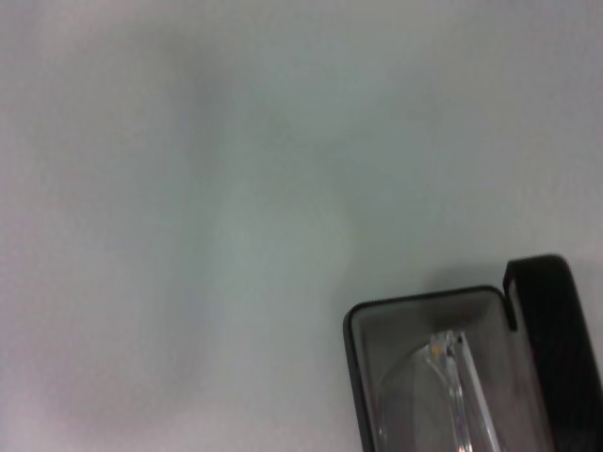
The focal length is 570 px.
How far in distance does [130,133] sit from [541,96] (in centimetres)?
20.4

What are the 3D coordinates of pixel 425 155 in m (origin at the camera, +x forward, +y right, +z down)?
(0.279, 0.057, -0.035)

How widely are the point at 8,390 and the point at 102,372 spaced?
0.122 feet

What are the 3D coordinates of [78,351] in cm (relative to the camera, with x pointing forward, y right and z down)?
(24.0, -9.6, 5.2)

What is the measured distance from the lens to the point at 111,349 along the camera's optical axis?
242 mm

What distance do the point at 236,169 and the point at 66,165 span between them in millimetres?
76

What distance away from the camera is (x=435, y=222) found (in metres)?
0.271

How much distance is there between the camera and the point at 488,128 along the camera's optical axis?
0.285 metres

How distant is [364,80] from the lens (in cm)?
28.5

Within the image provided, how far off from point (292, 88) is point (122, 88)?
8.1cm

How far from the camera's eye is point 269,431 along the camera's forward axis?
0.790 ft

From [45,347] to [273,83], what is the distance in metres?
0.157

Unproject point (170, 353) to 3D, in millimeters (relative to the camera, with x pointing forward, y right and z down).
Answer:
(244, -59, 54)

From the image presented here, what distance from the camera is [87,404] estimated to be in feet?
0.773

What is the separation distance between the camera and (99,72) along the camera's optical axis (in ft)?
0.892

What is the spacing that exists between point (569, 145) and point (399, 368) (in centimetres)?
14.3

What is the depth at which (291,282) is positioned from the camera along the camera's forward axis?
10.12 inches

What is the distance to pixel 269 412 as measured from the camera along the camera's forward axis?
24.3cm
